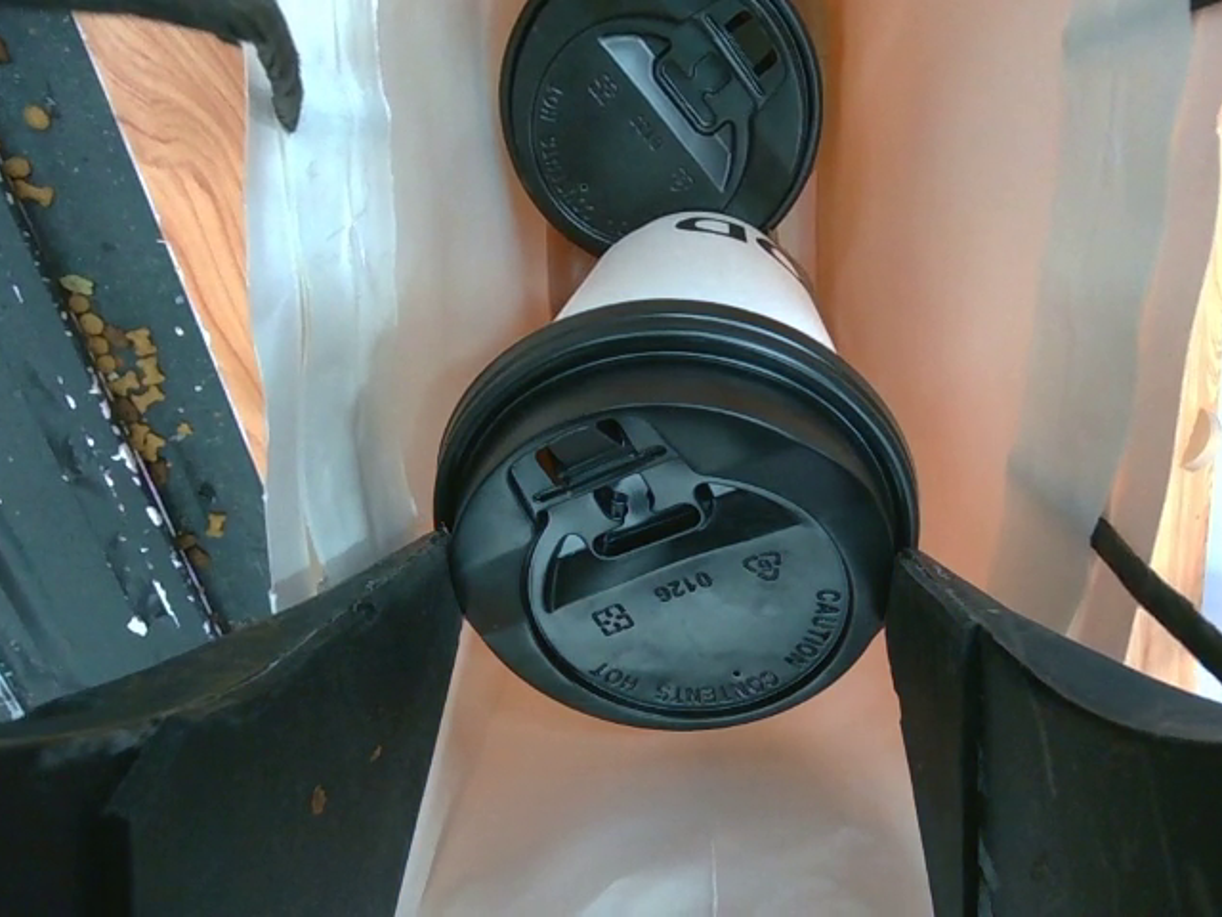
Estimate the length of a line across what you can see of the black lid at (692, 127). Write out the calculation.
True size: about 8.9 cm
Edges: (505, 127), (820, 127)
Size in the image = 820 - 505 = 315 px
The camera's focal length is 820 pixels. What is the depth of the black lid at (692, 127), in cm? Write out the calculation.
Depth = focal length * true size / size in the image = 820 * 8.9 / 315 = 23.2 cm
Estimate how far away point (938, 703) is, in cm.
10.8
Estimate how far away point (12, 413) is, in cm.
26.7
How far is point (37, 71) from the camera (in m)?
0.260
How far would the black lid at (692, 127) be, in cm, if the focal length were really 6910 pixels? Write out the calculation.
Depth = focal length * true size / size in the image = 6910 * 8.9 / 315 = 195.2 cm
